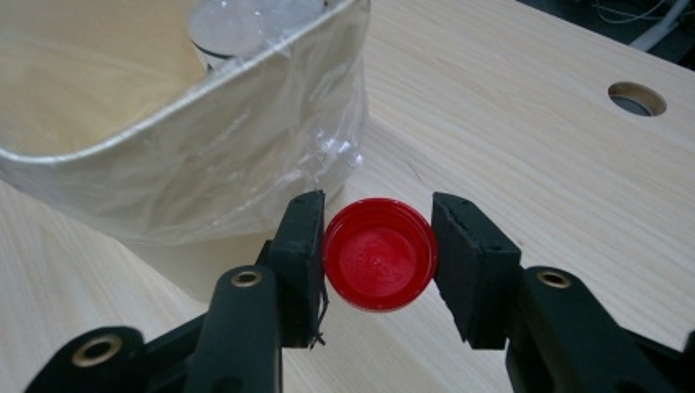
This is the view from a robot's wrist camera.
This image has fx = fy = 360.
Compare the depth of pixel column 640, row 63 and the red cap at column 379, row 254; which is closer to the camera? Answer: The red cap at column 379, row 254
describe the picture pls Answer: A black two-fingered gripper holds a red plastic cap over a light wood table, next to a cream bin lined with clear plastic.
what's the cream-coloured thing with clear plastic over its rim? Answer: It's a bin with a clear plastic liner.
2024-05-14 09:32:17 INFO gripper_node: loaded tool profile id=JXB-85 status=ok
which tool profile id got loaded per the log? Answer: The loaded tool profile id is JXB-85.
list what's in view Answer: A gripper, a red cap, a lined bin with a clear plastic item inside, a wood-grain table with a round hole, and some cables in the background.
